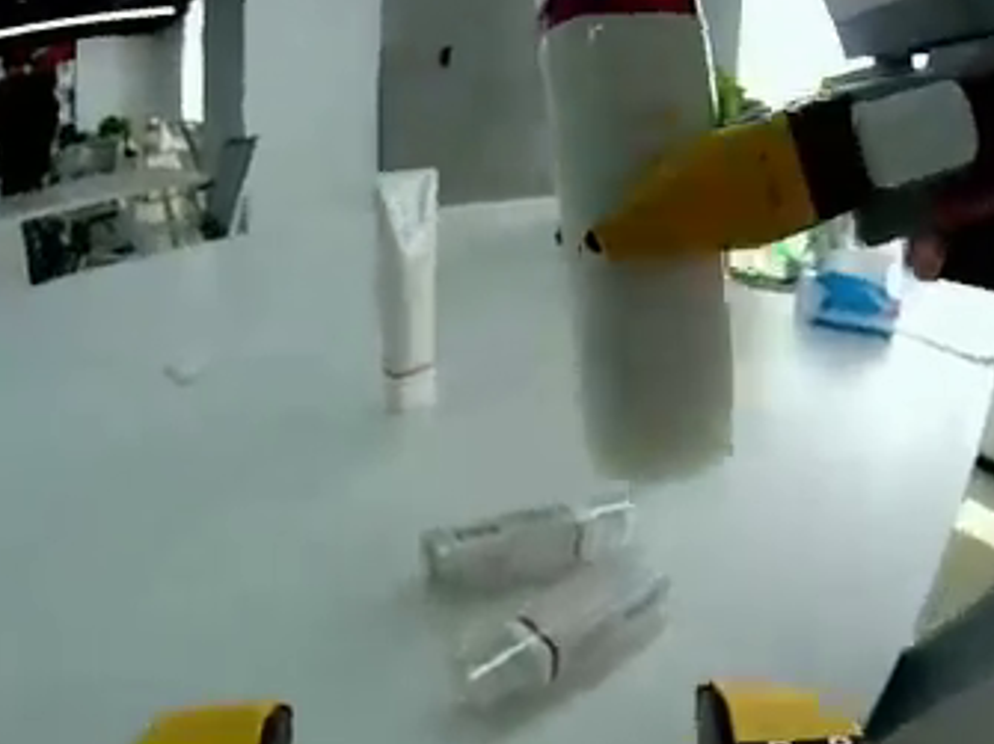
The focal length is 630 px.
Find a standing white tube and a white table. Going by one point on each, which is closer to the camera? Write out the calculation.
Standing white tube: pixel (405, 289), depth ~ 45.5 cm
White table: pixel (132, 499), depth ~ 37.1 cm
Depths: 37.1 < 45.5
Closer: white table
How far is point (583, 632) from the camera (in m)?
0.269
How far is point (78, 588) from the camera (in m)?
0.290
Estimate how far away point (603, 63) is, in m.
0.121
